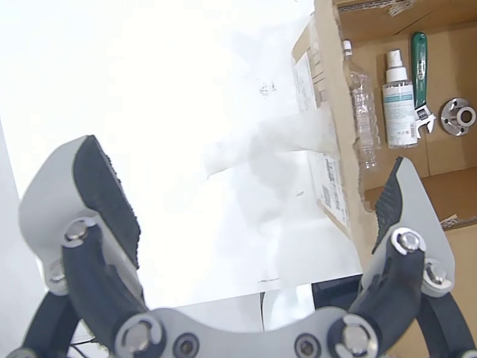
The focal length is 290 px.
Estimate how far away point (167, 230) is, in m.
0.44
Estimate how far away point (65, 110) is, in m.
0.42
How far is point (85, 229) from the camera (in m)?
0.08
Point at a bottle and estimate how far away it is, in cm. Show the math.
Location: (396, 91)
Edge pixels: (393, 50), (403, 147)
Apparent size = √((403 - 393)² + (147 - 50)²) = 98 px
Physical size ≈ 13.0 cm
Depth = focal length × physical size / apparent size = 290 × 13.0 / 98 = 38.5 cm
